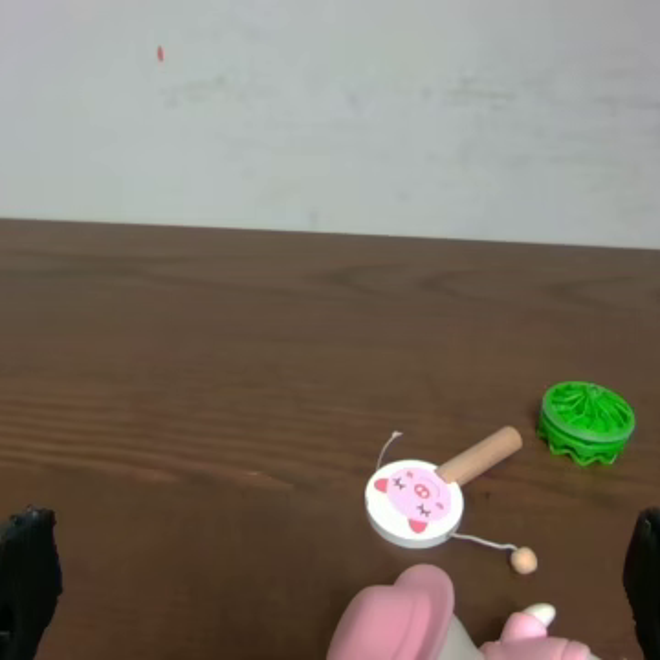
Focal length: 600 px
Question: If a scanner moves across this frame right to left, which of the pink toy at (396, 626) or the green disc gets scanned earlier?
Answer: The green disc

Question: If a torch held at the camera lights two identical objects, which ends up lit more strongly, the pink toy or the green disc?
Answer: The pink toy

Question: Towing the pink toy and the green disc away from the lens together, is the pink toy the trailing one?
Answer: Yes

Question: Would light from a torch held at the green disc have to travel right or left across the picture to reach the pink toy?
Answer: Left

